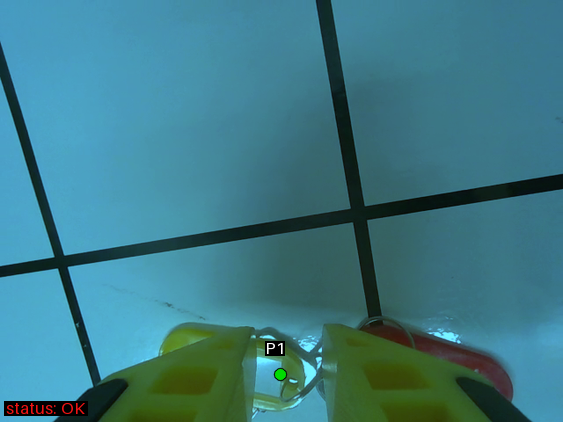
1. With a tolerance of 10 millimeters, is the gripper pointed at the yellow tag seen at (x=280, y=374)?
No
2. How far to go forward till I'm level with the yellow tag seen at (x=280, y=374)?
9 millimeters
